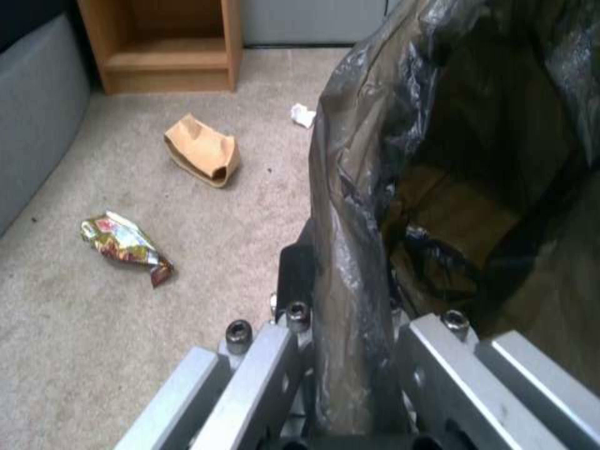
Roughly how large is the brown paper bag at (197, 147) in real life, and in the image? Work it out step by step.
Real size ≈ 17.9 cm
Opposite edges: (169, 130), (235, 169)
Apparent size = √((235 - 169)² + (169 - 130)²) = 77 px
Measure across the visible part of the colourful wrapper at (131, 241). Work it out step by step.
Real size ≈ 6.5 cm
Opposite edges: (119, 260), (139, 229)
Apparent size = √((139 - 119)² + (260 - 229)²) = 37 px
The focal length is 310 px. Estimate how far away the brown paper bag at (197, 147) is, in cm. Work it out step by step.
Depth = focal length · real size / apparent size = 310 · 17.9 / 77 = 72.1 cm
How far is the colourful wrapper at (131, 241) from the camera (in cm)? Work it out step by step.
Depth = focal length · real size / apparent size = 310 · 6.5 / 37 = 54.5 cm
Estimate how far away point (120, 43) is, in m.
0.972
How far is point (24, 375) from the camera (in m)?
0.419
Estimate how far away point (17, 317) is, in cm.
47.4
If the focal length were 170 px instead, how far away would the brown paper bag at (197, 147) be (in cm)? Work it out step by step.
Depth = focal length · real size / apparent size = 170 · 17.9 / 77 = 39.5 cm
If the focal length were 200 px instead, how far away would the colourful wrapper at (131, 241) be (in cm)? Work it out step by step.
Depth = focal length · real size / apparent size = 200 · 6.5 / 37 = 35.1 cm
